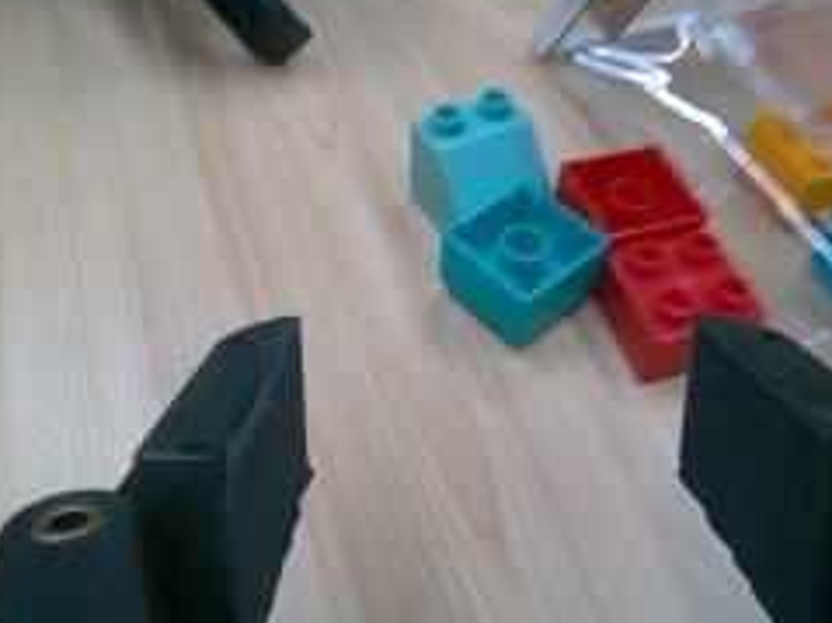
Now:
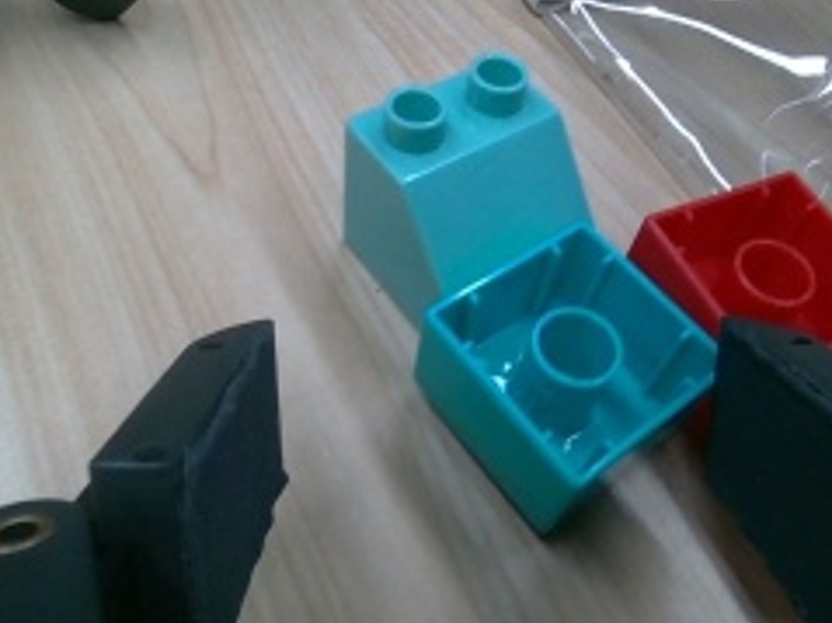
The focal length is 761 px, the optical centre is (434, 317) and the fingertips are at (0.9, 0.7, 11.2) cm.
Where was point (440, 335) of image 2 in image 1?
[451, 242]
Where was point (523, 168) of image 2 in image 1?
[508, 146]
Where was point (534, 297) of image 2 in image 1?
[504, 219]
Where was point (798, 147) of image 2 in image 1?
[692, 148]
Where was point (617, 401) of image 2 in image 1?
[545, 266]
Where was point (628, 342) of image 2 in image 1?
[551, 238]
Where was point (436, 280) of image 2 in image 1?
[456, 209]
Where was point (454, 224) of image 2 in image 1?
[467, 176]
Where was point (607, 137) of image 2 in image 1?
[571, 136]
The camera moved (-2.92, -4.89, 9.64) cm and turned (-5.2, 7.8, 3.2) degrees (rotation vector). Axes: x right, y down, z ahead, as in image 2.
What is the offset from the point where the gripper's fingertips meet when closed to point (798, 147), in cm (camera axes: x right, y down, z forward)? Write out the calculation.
Same point in image 1: (692, 148)
Lens distortion: small
With the camera's turn undone = (692, 148) rotated by (5.2, -7.8, -3.2) degrees = (574, 70)
Disparity in x = 574 - 798 = -224 px
Pixels from centre = 574 - 434 = 140 px
Depth = (focal length × move right - pixels from centre × move ahead) / disparity = (761 × (-2.92) - 140 × 9.64) / (-224) = (-2222.12 - 1349.6) / (-224) = -3571.72 / (-224) = 15.9 cm
Right of the camera = (x - centre x) × depth / focal length = (798 - 434) × 15.9 / 761 = 7.6 cm
Down from the camera = (y - centre y) × depth / focal length = (147 - 317) × 15.9 / 761 = -3.6 cm
Offset = (right, down, depth) - fingertips = (7.6, -3.6, 15.9) - (0.9, 0.7, 11.2) = (6.7, -4.3, 4.7) cm
Between the fingers? no
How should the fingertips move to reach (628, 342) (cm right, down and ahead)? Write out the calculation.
Same point in image 1: (551, 238)
Lens distortion: small
With the camera's turn undone = (551, 238) rotated by (5.2, -7.8, -3.2) degrees = (441, 165)
Disparity in x = 441 - 628 = -187 px
Pixels from centre = 441 - 434 = 7 px
Depth = (focal length × move right - pixels from centre × move ahead) / disparity = (761 × (-2.92) - 7 × 9.64) / (-187) = (-2222.12 - 67.48) / (-187) = -2289.6 / (-187) = 12.2 cm
Right of the camera = (x - centre x) × depth / focal length = (628 - 434) × 12.2 / 761 = 3.1 cm
Down from the camera = (y - centre y) × depth / focal length = (342 - 317) × 12.2 / 761 = 0.4 cm
Offset = (right, down, depth) - fingertips = (3.1, 0.4, 12.2) - (0.9, 0.7, 11.2) = (2.2, -0.3, 1.0) cm
Between the fingers? maybe
